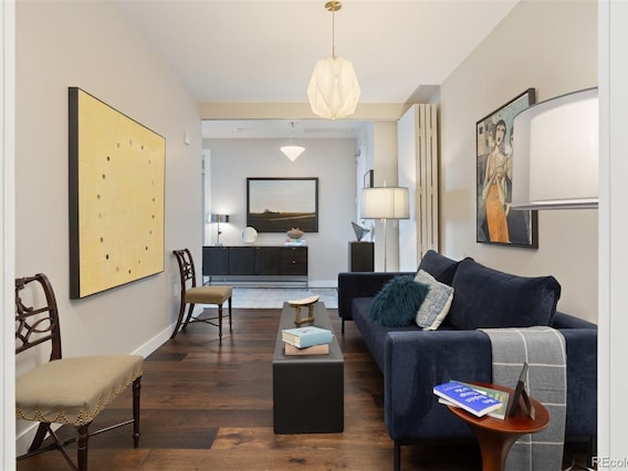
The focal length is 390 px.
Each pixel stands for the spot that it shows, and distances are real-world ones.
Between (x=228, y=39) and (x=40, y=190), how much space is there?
2.01 m

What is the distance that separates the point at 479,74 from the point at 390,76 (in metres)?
1.02

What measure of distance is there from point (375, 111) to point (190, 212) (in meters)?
2.67

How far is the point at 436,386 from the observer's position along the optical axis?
1.54 metres

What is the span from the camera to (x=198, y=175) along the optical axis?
4870 millimetres

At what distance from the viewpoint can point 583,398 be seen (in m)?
1.64

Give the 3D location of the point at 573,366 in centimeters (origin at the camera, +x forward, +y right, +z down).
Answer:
(162, 107, 54)

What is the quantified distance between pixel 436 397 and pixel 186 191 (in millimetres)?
3613

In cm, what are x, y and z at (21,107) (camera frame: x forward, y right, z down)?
(184, -139, -61)

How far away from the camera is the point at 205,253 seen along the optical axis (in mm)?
6982

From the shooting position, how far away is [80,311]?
2.34m

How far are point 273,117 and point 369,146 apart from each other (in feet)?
5.43

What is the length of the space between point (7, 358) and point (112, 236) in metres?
2.38

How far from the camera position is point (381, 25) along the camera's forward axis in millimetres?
3051

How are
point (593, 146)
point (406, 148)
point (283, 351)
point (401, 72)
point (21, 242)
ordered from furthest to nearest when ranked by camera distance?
point (406, 148)
point (401, 72)
point (283, 351)
point (21, 242)
point (593, 146)

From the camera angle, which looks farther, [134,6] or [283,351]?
[134,6]

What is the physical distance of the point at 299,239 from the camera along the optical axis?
7482 millimetres

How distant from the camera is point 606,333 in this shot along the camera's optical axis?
49cm

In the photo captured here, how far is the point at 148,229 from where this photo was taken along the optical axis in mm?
3265

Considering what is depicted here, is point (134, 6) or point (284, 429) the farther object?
point (134, 6)

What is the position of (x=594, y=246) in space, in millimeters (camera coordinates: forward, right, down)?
(2001, 1430, 54)

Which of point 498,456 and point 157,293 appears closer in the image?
point 498,456

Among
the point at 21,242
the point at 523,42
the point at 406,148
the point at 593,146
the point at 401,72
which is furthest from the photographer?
the point at 406,148
